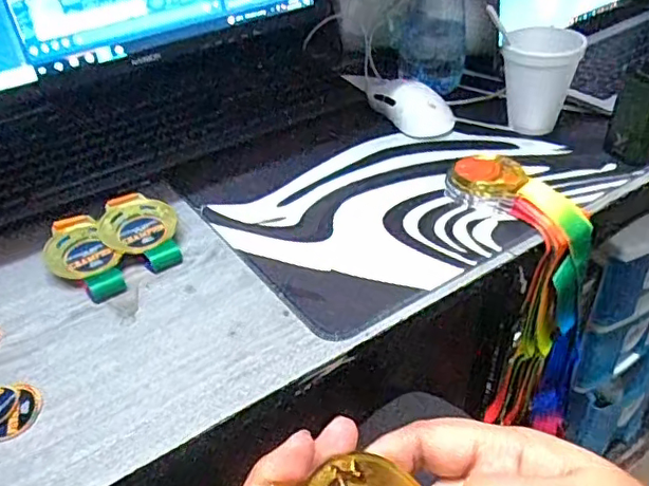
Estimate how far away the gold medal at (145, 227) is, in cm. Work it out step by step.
Edge pixels: (98, 226), (177, 226)
True span ≈ 6.8 cm
Apparent span = 177 - 98 = 79 px
Focal length ≈ 610 px
Depth = focal length × true span / apparent span = 610 × 6.8 / 79 = 52.5 cm
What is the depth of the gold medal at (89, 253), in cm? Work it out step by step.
Edge pixels: (54, 221), (114, 296)
True span ≈ 7.8 cm
Apparent span = √((114 - 54)² + (296 - 221)²) = 96 px
Depth = focal length × true span / apparent span = 610 × 7.8 / 96 = 49.6 cm
